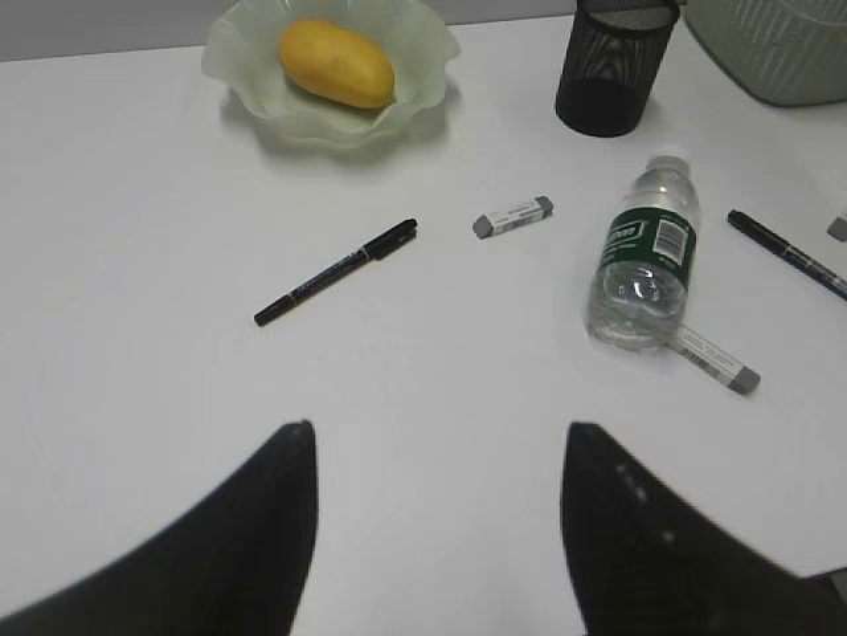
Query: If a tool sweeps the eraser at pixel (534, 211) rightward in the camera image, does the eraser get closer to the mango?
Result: no
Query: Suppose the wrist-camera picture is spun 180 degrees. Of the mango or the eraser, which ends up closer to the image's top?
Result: the eraser
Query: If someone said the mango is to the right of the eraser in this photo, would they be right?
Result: no
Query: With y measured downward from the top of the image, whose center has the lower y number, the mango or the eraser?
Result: the mango
